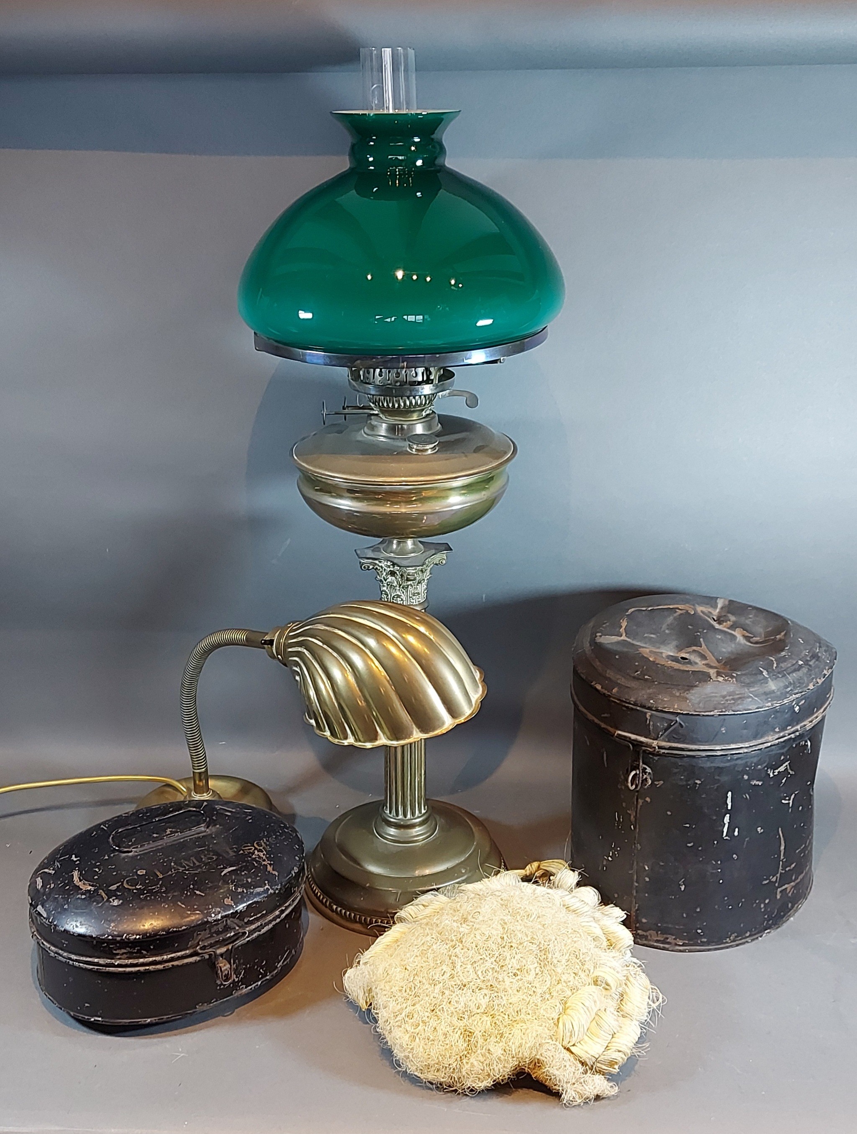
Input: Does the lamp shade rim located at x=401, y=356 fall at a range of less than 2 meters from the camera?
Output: Yep
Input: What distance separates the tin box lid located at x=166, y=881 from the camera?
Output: 1.52 meters
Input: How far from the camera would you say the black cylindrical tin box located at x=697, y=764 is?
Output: 1.55 meters
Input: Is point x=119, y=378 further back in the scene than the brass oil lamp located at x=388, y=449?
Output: Yep
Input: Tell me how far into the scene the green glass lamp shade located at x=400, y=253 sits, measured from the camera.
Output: 1.43 meters
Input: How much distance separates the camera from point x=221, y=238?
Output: 1.74 meters
